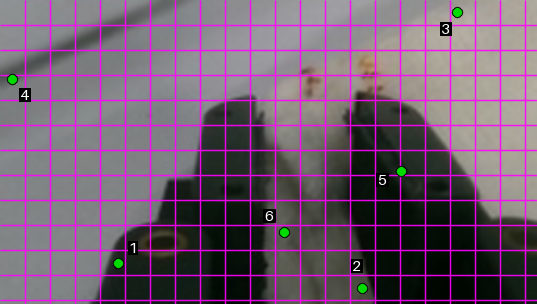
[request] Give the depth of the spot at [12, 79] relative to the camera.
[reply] approximately 11.2 cm
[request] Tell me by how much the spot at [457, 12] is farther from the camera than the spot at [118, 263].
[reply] approximately 4.4 cm
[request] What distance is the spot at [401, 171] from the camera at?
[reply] approximately 7.6 cm
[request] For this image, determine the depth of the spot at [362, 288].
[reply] approximately 8.7 cm
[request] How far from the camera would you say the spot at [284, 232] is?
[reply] approximately 9.0 cm
